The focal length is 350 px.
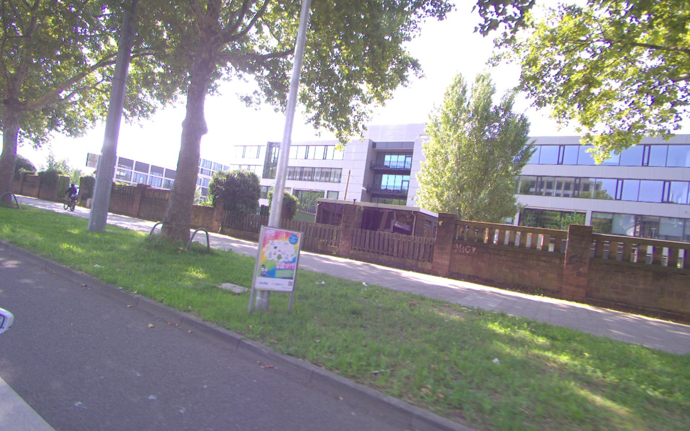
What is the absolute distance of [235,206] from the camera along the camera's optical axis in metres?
21.5

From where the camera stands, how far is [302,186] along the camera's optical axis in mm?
62657

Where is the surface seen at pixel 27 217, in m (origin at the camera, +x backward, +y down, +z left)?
(-13.59, -0.29, 12.23)

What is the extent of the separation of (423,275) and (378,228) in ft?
14.1

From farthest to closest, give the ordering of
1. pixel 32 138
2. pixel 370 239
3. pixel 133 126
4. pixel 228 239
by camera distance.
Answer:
pixel 32 138, pixel 133 126, pixel 228 239, pixel 370 239

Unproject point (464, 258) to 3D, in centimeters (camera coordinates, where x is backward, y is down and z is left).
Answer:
(-1436, 130, -476)

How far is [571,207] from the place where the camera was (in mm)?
41728

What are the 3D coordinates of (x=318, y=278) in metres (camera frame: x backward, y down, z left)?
(-9.42, 1.36, 0.76)

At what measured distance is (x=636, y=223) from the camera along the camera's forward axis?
127 feet

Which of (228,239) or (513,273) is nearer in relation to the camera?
(513,273)

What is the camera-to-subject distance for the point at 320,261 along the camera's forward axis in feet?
46.0

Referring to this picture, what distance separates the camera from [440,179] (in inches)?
1160

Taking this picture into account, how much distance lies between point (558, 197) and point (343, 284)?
42301 mm

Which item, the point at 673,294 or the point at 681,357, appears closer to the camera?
the point at 681,357

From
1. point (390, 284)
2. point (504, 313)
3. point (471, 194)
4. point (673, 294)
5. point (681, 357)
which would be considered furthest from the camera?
point (471, 194)

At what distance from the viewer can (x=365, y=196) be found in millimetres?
57413

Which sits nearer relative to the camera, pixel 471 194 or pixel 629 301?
pixel 629 301

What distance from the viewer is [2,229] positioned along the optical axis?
928 centimetres

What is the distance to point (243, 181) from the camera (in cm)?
2160

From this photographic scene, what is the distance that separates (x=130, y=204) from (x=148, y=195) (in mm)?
2142

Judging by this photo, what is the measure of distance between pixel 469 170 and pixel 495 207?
3105 mm

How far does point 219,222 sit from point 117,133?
9306mm

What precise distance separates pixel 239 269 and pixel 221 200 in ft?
47.1
